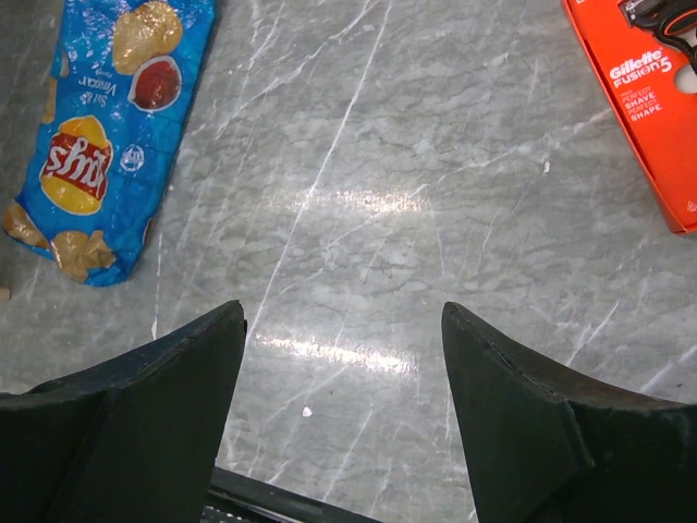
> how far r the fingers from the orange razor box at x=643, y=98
approx. 23.9 cm
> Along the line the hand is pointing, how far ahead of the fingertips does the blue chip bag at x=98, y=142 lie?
approx. 26.4 cm
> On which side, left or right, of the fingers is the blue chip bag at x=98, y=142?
left
